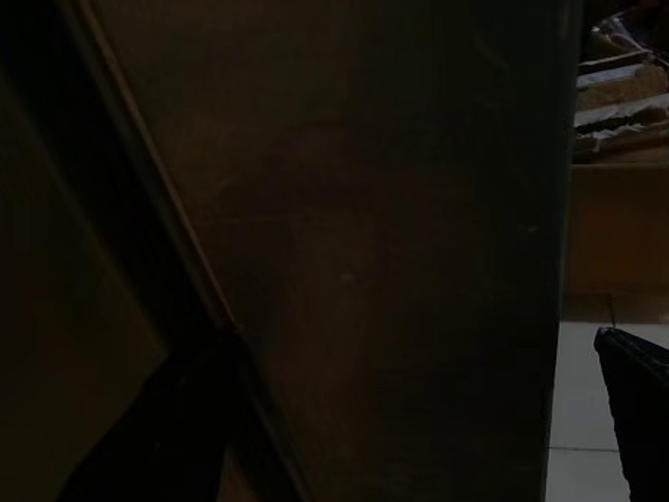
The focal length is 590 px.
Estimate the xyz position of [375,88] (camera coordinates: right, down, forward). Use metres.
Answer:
(0.005, -0.020, 0.073)

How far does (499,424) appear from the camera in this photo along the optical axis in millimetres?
106

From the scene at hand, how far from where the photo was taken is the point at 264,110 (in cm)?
7.7

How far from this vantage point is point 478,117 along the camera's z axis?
72 mm

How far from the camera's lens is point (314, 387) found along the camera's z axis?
0.109 metres

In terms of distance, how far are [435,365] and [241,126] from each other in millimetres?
51

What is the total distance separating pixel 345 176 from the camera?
0.081m

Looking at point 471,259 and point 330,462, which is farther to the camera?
point 330,462

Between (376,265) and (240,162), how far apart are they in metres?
0.025

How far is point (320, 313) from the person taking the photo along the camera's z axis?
0.097m

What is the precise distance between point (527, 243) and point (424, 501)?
73 millimetres

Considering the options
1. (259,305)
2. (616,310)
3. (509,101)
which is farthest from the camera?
(616,310)

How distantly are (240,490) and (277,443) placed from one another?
1.6 centimetres

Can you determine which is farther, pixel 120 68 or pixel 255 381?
pixel 255 381

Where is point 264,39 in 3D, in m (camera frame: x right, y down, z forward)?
(-0.008, -0.025, 0.072)

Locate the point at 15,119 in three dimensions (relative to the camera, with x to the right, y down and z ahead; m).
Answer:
(-0.041, -0.017, 0.079)

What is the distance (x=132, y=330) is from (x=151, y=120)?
0.037m

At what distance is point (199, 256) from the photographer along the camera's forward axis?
0.093 meters

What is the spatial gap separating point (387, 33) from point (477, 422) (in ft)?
0.235

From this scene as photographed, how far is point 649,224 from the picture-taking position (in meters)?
0.843

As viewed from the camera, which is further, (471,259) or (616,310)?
(616,310)

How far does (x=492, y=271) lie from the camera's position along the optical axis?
0.084 meters

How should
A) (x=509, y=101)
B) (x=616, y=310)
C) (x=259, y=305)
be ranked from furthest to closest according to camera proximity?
(x=616, y=310), (x=259, y=305), (x=509, y=101)
